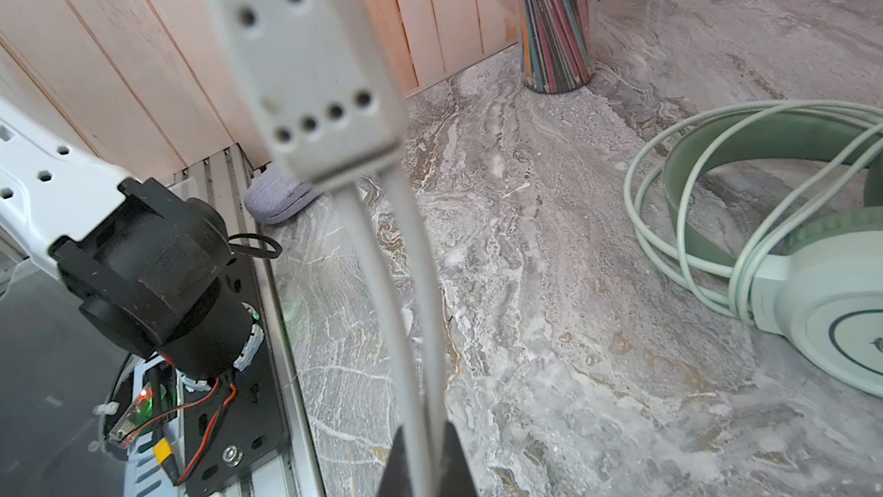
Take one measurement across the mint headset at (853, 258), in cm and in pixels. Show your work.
Real size ~ 16.3 cm
Endpoints: (832, 374), (880, 110)
Apparent size = sqrt((880 - 832)**2 + (374 - 110)**2) = 268 px
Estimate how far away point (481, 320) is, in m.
0.33
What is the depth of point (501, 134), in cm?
47.5
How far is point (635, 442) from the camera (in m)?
0.25
